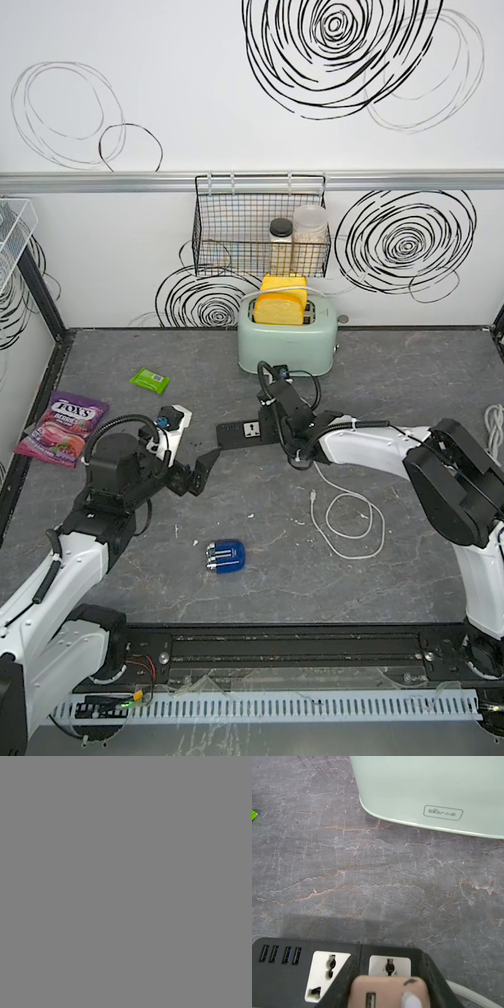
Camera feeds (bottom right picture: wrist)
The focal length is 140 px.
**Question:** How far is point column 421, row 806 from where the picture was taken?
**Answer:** 146 millimetres

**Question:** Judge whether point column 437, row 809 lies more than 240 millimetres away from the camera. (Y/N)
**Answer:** N

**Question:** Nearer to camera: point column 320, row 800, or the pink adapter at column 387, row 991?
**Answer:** the pink adapter at column 387, row 991

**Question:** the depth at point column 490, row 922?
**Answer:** 138 millimetres

